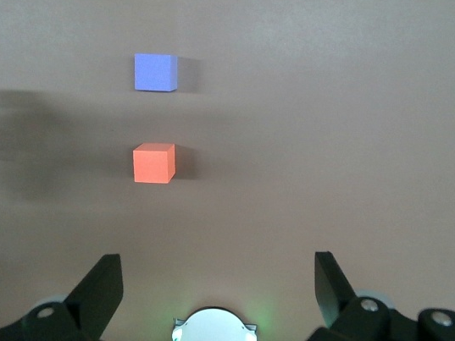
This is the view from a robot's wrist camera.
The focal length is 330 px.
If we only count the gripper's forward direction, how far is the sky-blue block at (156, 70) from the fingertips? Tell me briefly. Around 404 mm forward.
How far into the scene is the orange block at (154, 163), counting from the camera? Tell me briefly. Looks like 586 mm.
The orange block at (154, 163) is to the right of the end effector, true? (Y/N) N
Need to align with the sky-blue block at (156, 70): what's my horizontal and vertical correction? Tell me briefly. Adjust 126 mm left and 129 mm up.
